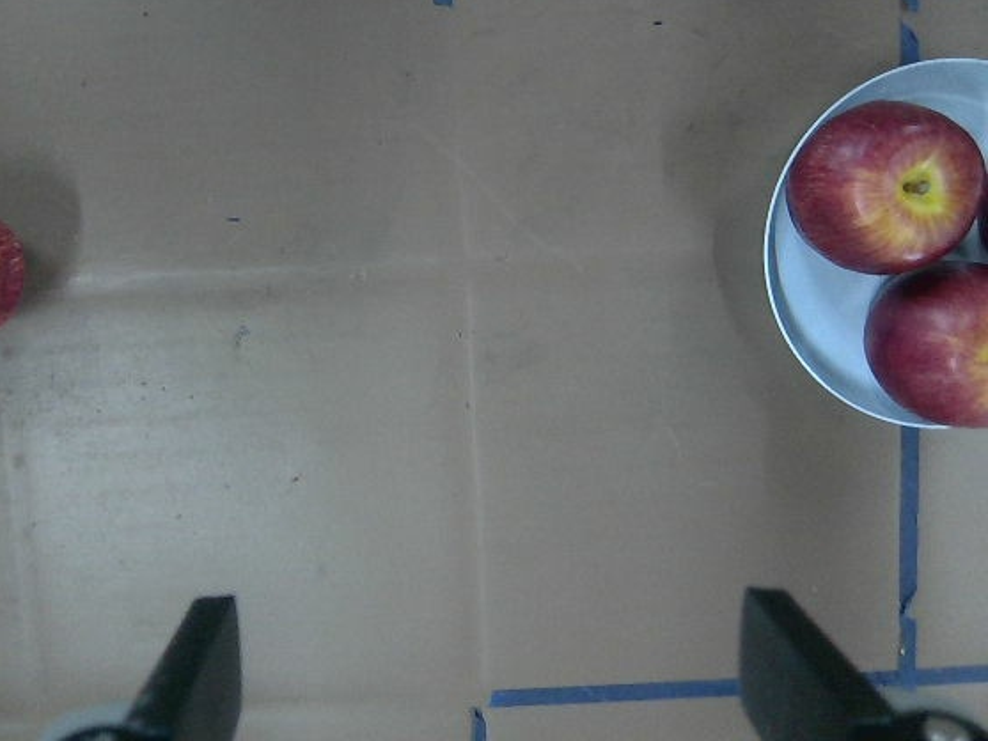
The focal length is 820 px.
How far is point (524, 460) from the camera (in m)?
0.44
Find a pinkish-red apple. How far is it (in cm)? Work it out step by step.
Position in the image: (887, 178)
Opposite edges: (854, 269), (914, 105)
Apparent size = sqrt((914 - 854)^2 + (269 - 105)^2) = 175 px
True size ≈ 7.4 cm
Depth = focal length * true size / apparent size = 820 * 7.4 / 175 = 34.7 cm
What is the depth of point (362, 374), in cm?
43.6
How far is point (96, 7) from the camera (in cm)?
41.9
